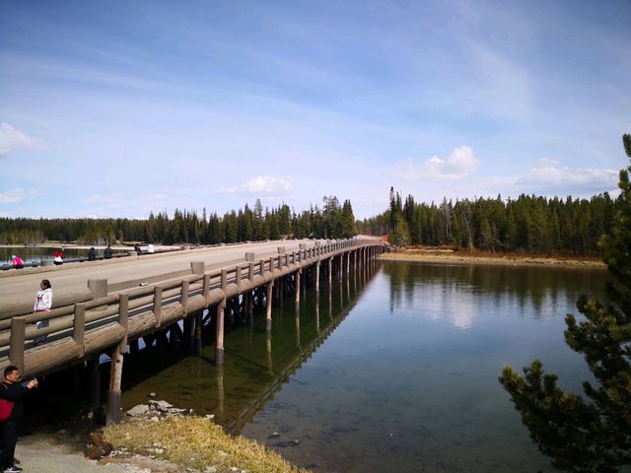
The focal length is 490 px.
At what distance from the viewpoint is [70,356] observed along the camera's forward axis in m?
9.64

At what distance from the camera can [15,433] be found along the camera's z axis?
25.9 feet

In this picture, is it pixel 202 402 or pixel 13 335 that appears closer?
pixel 13 335

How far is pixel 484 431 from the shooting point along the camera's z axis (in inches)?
568

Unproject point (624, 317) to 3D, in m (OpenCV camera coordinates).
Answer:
(5.57, 1.47, 8.74)

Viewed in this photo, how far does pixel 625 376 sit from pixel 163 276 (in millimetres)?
12636

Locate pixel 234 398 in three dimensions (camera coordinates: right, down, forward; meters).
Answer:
(-2.67, 5.33, 15.93)

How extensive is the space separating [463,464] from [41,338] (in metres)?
10.3

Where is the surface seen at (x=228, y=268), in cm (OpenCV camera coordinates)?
(-364, 134, 2023)

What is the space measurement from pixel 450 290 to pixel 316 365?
105ft

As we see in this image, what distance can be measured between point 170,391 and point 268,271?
10829 mm

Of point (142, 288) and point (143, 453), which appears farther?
point (142, 288)

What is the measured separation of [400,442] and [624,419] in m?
6.56

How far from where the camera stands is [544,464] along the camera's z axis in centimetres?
1230

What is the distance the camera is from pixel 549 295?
1875 inches

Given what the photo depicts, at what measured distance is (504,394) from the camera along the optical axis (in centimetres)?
1803

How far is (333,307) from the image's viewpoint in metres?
37.5

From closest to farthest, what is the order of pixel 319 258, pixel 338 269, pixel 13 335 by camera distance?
1. pixel 13 335
2. pixel 319 258
3. pixel 338 269

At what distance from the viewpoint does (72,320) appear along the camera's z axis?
1009cm

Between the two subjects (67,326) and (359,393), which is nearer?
(67,326)

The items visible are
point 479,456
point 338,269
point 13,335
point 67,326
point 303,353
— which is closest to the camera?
point 13,335

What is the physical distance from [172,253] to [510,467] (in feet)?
107

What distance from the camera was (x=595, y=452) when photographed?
789 centimetres
